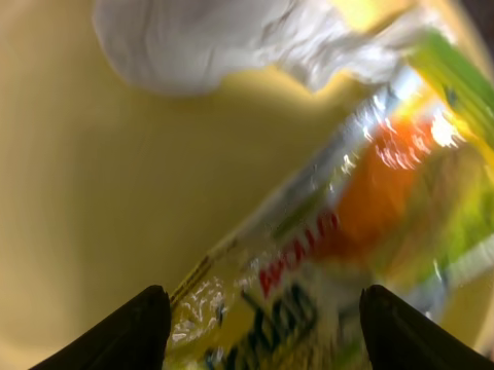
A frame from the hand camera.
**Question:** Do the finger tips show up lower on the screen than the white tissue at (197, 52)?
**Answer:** Yes.

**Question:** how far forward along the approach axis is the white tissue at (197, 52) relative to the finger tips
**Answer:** Approx. 36mm.

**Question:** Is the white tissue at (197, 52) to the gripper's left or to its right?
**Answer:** left

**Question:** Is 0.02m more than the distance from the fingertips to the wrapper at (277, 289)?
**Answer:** yes

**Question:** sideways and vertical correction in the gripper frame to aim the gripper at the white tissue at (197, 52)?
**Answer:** 19mm to the left, 64mm up.

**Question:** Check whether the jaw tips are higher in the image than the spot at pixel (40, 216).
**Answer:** No.

